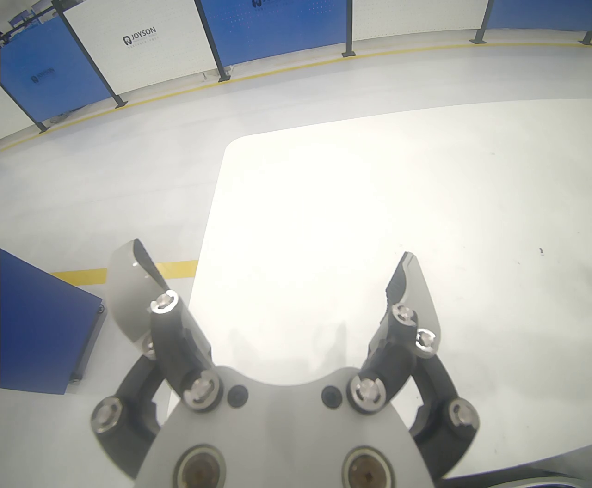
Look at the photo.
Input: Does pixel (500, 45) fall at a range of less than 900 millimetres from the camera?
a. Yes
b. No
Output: b.
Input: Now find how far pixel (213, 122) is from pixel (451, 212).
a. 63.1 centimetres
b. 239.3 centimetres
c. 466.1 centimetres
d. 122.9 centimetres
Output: b.
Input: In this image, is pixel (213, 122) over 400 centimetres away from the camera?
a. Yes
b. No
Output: b.
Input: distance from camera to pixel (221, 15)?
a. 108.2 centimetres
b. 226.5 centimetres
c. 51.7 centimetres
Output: b.
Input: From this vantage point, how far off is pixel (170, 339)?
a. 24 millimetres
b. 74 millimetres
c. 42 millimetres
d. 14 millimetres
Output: b.
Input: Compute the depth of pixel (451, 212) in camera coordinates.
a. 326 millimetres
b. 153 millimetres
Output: a.
